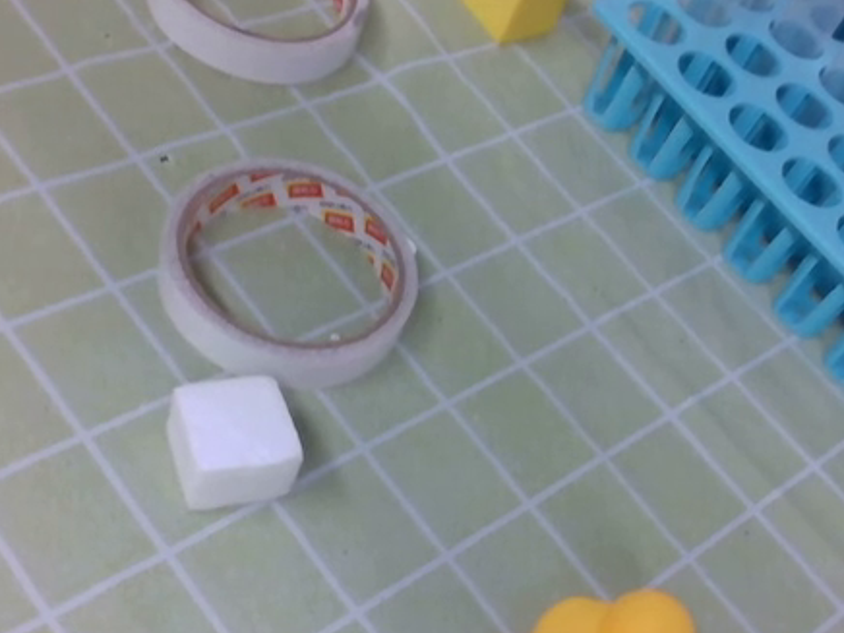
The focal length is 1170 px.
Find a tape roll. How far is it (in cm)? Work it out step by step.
Location: (264, 184)
Edges: (161, 242), (413, 303)
Apparent size = √((413 − 161)² + (303 − 242)²) = 259 px
Real size ≈ 9.3 cm
Depth = focal length × real size / apparent size = 1170 × 9.3 / 259 = 42.0 cm
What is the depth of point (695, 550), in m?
0.435
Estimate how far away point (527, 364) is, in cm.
45.8
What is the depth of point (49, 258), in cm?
41.6
